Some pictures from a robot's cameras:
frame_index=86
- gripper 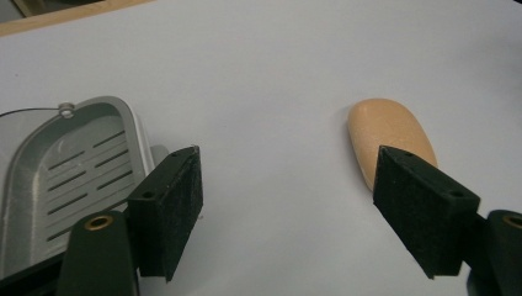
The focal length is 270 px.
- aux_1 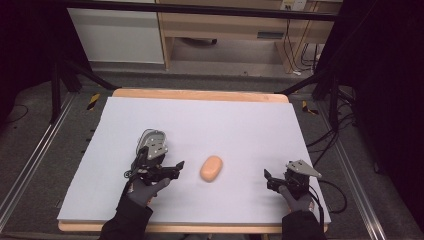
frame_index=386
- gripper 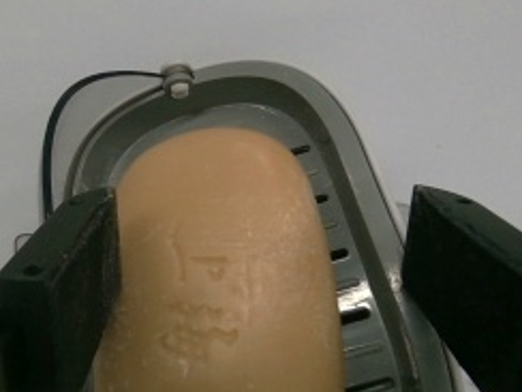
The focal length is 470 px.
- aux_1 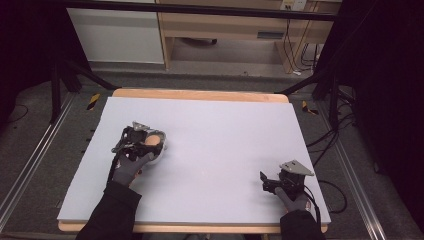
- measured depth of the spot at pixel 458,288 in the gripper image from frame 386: 0.083m
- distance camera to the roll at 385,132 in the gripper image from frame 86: 0.200m
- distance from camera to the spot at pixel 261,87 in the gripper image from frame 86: 0.257m
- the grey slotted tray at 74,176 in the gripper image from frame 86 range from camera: 0.166m
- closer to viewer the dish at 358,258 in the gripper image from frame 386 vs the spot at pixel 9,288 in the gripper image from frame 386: the spot at pixel 9,288 in the gripper image from frame 386
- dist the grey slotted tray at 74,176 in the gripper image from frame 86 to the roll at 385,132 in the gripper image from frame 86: 0.215m
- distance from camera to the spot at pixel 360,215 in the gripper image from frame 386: 0.118m
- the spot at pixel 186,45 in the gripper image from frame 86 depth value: 0.294m
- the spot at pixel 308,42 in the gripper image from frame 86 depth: 0.301m
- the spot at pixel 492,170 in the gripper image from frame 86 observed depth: 0.210m
